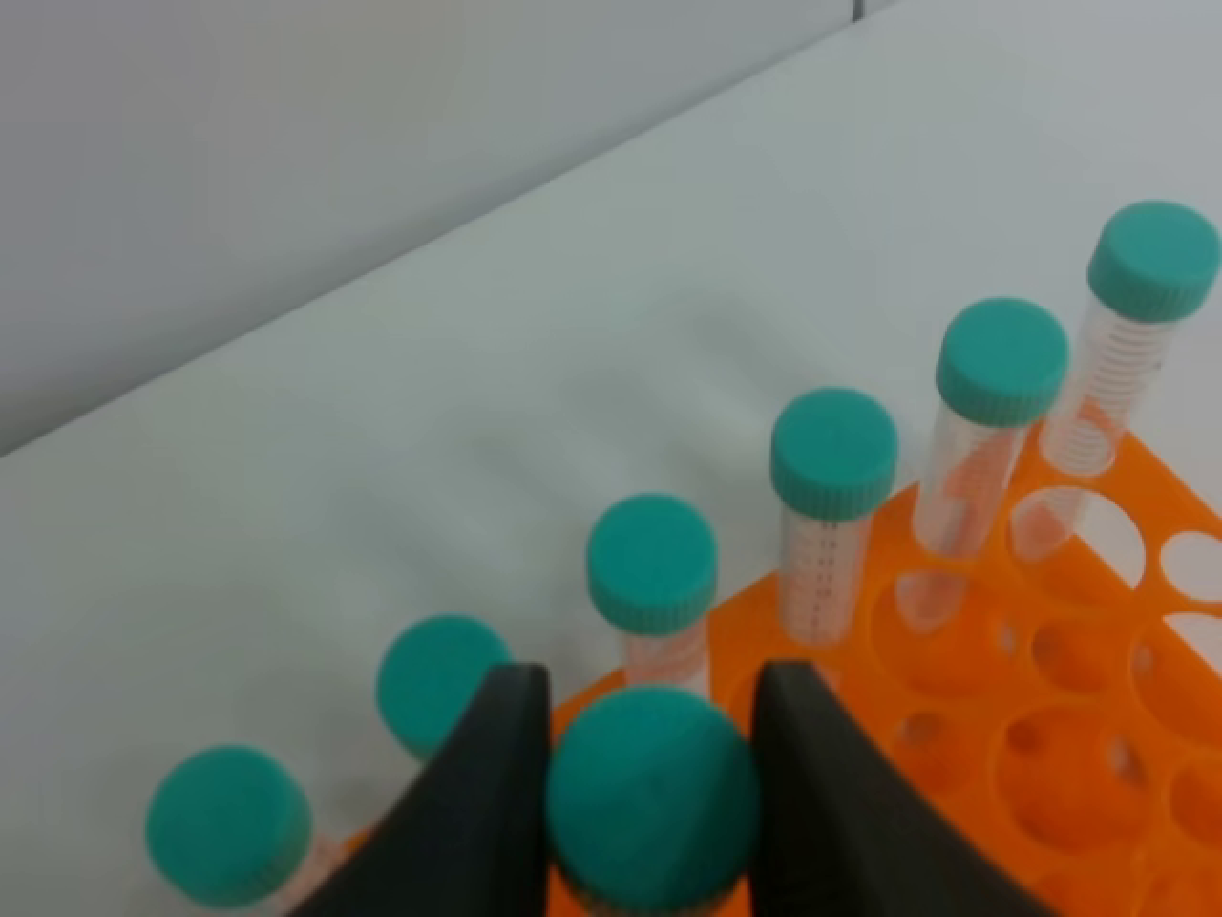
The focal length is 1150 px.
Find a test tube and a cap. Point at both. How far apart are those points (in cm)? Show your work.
Test tube: at (652, 553), depth ≈ 18.9 cm
Cap: at (652, 807), depth ≈ 10.3 cm
Gap in the image plane ≈ 1.6 cm
Depth gap = 18.9 - 10.3 = 8.6 cm
Total distance = sqrt(gap in the image plane^2 + depth gap^2) = sqrt(1.6^2 + 8.6^2) = 8.7 cm
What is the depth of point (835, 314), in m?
0.385
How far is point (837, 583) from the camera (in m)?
0.230
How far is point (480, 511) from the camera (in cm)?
35.0
